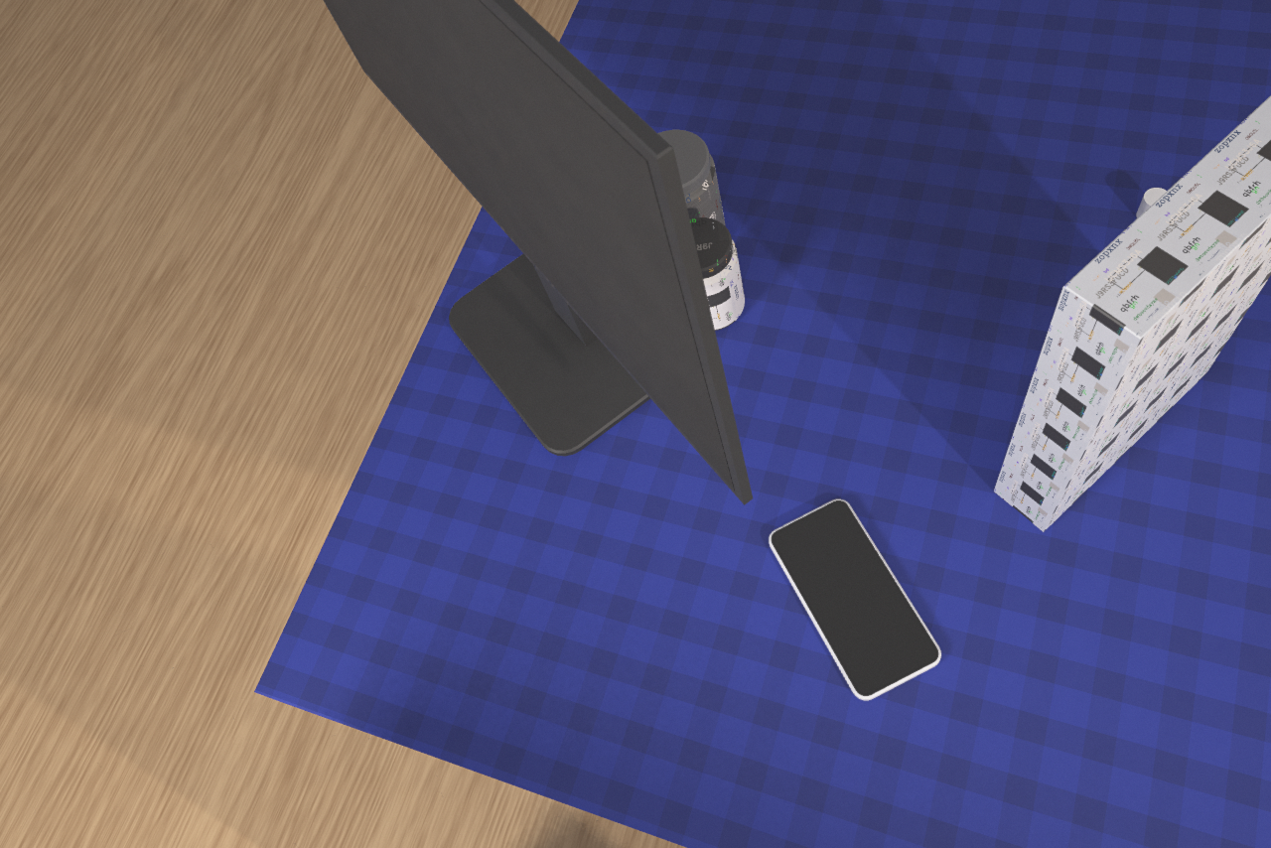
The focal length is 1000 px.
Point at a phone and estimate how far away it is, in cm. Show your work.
Position in the image: (854, 600)
Edges: (806, 513), (903, 682)
Span in pixels = sqrt((903 - 806)**2 + (682 - 513)**2) = 195 px
True span ~ 15.5 cm
Depth = focal length * true span / span in pixels = 1000 * 15.5 / 195 = 79.5 cm
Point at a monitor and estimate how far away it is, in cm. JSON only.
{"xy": [566, 218], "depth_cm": 60.6}
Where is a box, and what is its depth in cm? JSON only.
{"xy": [1143, 324], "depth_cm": 54.3}
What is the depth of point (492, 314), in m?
0.997
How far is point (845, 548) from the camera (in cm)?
82.7
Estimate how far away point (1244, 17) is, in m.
0.995
